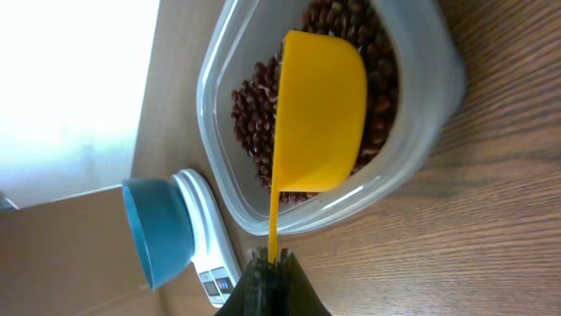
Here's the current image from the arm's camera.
Input: Tell me whether point (88, 77) is closer to the camera than point (351, 124). Return JSON.
Output: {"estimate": false}
Input: Tell me whether point (110, 213) is closer to the camera than point (427, 226). Return JSON.
Output: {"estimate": false}
Input: Tell me whether point (457, 231) is closer to the camera than point (412, 30). Return JSON.
Output: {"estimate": false}
Input: Could you estimate how far point (246, 140) is from the camera? In cm, please. Return JSON.
Output: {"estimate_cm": 20.5}
Input: Say how far point (246, 140) is from point (351, 124). In cm, please. Return JSON.
Output: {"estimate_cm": 11.1}
Input: Compute the norm of the vector from point (427, 226) to point (110, 213). In cm, please. Return JSON.
Output: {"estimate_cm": 122.0}
